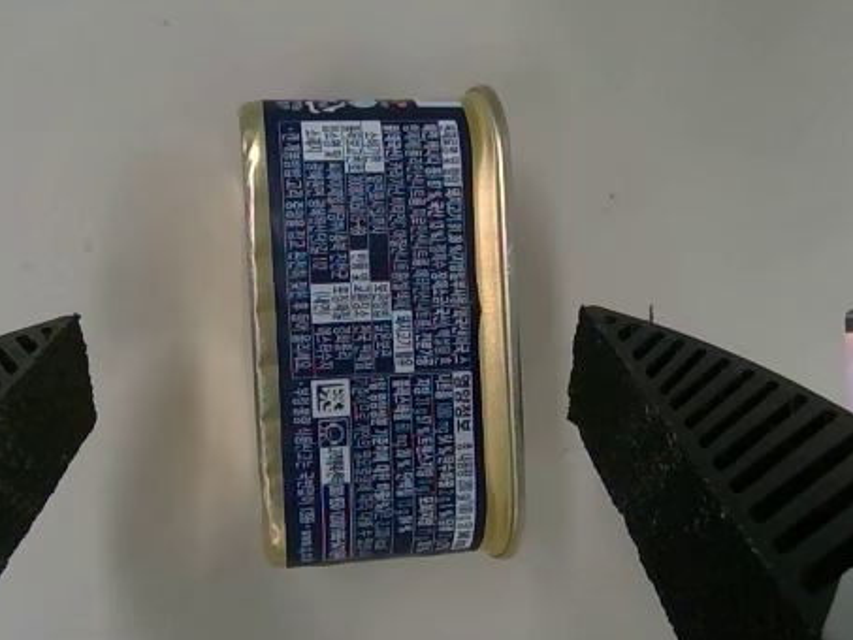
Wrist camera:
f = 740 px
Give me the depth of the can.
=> About 14.0 cm from the camera.
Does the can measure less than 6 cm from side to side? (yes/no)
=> Yes
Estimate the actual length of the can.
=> Around 8.9 cm long.
